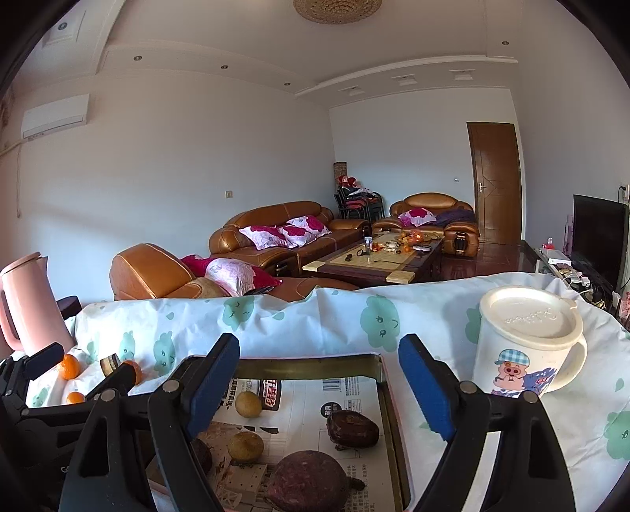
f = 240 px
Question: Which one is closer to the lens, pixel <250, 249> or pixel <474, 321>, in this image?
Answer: Pixel <474, 321>.

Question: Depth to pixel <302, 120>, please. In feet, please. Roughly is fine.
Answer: 12 feet.

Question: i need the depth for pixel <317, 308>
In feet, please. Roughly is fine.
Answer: 1 foot.

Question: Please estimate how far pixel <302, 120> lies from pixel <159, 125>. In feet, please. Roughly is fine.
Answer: 8 feet.

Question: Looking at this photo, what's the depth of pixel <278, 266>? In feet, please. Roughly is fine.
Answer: 7 feet.

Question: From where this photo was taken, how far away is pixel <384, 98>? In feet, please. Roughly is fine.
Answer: 11 feet.

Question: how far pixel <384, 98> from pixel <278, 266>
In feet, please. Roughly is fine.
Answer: 12 feet.

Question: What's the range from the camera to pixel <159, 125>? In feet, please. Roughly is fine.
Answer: 6 feet.

